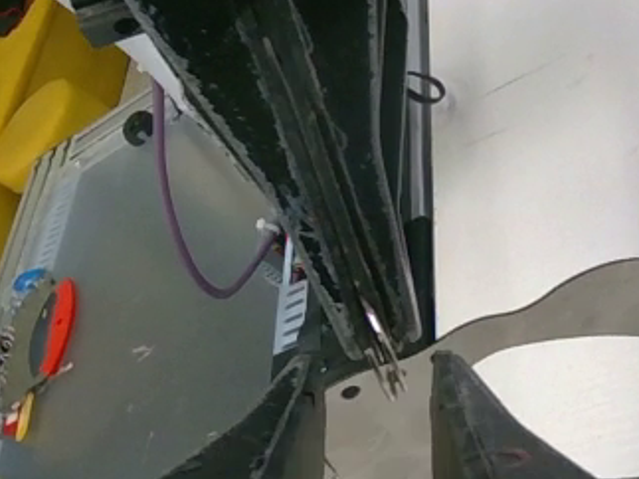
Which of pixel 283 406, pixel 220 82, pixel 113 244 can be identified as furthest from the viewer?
pixel 113 244

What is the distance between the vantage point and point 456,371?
131 millimetres

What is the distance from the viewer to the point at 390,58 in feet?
0.60

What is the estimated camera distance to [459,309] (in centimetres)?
51.0

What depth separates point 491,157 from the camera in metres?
0.56

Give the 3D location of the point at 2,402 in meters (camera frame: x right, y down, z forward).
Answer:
(-0.293, 0.152, 0.811)

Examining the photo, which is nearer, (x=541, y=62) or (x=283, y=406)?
(x=283, y=406)

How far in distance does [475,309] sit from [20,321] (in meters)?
0.54

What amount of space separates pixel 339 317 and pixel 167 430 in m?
0.50

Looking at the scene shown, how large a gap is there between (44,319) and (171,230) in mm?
177

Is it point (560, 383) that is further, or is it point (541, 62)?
point (541, 62)

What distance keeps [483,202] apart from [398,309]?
39.4 centimetres

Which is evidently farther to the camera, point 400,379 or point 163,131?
point 163,131

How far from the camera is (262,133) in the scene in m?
0.15

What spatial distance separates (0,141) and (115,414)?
2032 mm

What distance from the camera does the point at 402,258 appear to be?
6.29 inches

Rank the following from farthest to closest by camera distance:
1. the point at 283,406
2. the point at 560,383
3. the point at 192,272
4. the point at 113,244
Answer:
1. the point at 113,244
2. the point at 192,272
3. the point at 560,383
4. the point at 283,406

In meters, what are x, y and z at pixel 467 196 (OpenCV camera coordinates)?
(0.098, -0.028, 0.556)

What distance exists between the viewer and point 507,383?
459 millimetres

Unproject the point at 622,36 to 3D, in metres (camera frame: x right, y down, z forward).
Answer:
(0.195, -0.131, 0.540)

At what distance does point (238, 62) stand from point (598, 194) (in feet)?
1.26

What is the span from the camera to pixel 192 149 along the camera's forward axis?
840mm

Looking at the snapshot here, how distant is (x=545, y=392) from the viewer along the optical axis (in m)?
0.44
